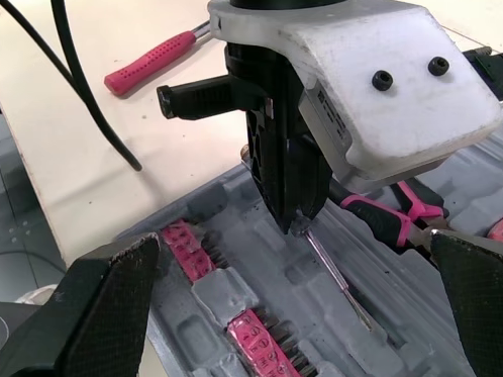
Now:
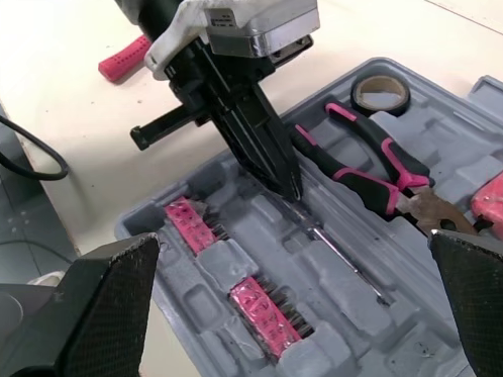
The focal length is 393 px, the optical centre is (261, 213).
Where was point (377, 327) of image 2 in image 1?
[387, 372]
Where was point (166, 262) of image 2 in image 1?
[160, 289]
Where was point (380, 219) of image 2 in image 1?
[391, 252]
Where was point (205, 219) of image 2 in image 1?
[203, 245]
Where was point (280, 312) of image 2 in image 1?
[281, 351]
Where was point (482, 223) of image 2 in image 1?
hidden
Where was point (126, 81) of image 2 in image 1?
[132, 95]
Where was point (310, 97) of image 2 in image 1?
hidden
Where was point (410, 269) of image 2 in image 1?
[423, 308]
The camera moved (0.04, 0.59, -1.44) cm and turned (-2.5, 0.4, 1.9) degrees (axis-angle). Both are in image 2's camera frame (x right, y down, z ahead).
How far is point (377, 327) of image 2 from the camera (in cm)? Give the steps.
In image 1: (387, 372)
Lens distortion: small
Without the rotation = (387, 372) rotated by (2.5, -0.4, -1.9) degrees = (387, 348)
Parallax in y = 348 - 327 = 21 px
Pixels from centre = 348 - 213 = 135 px
Depth = (focal length * move down - pixels from centre * move ahead) / parallax = (393 * 0.59 - 135 * (-1.44)) / 21 = (231.87 - (-194.4)) / 21 = 426.27 / 21 = 20.3 cm
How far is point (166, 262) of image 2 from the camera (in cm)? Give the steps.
In image 1: (160, 289)
Lens distortion: small
Without the rotation = (160, 289) rotated by (2.5, -0.4, -1.9) degrees = (160, 275)
Parallax in y = 275 - 262 = 13 px
Pixels from centre = 275 - 213 = 62 px
Depth = (focal length * move down - pixels from centre * move ahead) / parallax = (393 * 0.59 - 62 * (-1.44)) / 13 = (231.87 - (-89.28)) / 13 = 321.15 / 13 = 24.7 cm
